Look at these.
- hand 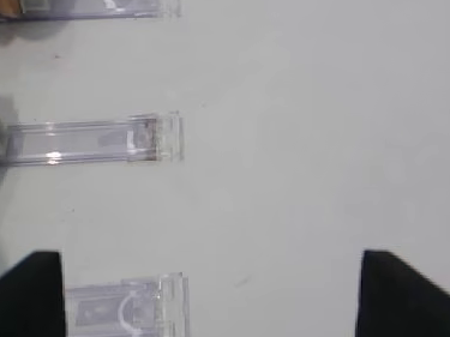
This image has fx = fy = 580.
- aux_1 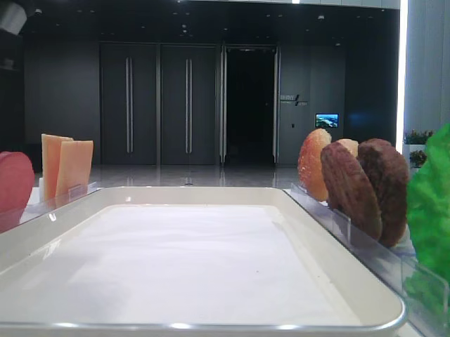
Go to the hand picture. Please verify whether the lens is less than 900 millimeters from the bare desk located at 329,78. Yes.
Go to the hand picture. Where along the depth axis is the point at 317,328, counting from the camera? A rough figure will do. 302 millimeters.
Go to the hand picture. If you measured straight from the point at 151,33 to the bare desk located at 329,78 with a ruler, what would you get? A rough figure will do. 137 millimeters.
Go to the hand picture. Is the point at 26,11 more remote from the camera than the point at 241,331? Yes.
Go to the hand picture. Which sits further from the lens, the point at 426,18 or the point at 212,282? The point at 426,18.
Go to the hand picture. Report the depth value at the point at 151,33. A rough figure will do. 441 millimeters.
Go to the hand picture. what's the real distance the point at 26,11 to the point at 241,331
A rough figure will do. 285 millimeters.
